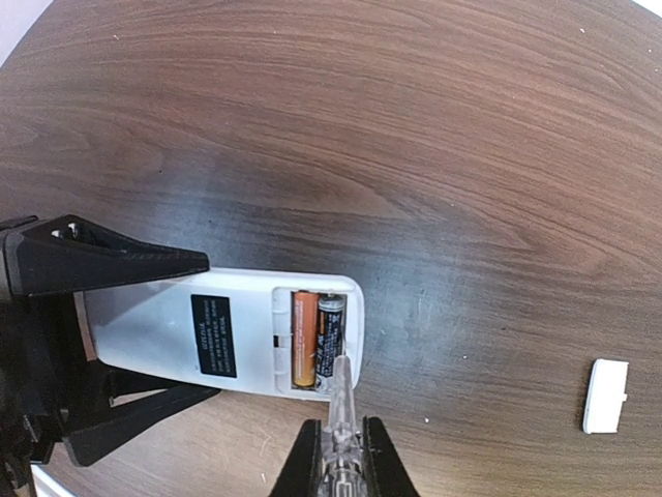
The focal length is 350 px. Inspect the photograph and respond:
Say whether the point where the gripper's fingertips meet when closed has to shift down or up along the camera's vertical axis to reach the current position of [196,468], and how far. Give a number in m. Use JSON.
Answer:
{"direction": "down", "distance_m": 0.082}

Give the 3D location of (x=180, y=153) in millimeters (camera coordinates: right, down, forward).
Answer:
(-114, -68, 235)

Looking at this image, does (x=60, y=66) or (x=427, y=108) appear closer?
(x=427, y=108)

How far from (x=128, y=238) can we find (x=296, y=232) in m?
0.101

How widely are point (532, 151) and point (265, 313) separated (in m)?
0.215

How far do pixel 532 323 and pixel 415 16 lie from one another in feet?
0.896

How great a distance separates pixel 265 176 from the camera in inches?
8.86

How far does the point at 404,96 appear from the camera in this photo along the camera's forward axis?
0.239m

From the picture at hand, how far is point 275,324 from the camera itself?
0.434ft

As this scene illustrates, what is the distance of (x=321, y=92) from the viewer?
0.243 metres

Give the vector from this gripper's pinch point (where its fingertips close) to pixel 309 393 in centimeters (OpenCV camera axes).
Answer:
(-1.3, 0.8, 4.8)

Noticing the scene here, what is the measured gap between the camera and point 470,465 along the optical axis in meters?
0.169

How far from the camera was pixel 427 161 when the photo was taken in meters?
0.223

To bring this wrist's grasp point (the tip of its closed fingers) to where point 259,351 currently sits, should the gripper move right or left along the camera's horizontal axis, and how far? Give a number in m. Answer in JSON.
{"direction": "left", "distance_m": 0.032}

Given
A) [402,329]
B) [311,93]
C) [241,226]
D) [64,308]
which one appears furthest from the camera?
[311,93]

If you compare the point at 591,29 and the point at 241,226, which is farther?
the point at 591,29

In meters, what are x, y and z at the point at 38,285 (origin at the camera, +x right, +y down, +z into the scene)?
(-0.099, 0.013, 0.087)

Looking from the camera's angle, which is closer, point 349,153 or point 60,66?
point 349,153

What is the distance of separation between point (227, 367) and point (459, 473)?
0.486 feet

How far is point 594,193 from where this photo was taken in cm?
21.2

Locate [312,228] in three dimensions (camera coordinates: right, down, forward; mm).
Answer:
(-14, -11, 213)

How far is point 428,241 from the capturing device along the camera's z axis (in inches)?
8.18

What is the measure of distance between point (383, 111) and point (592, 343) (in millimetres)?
216

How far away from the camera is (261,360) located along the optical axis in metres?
0.134

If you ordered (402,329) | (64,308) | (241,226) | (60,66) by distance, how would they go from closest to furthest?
(64,308) → (402,329) → (241,226) → (60,66)

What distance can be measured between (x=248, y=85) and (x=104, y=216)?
0.150 m

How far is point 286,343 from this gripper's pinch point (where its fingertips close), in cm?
5.0
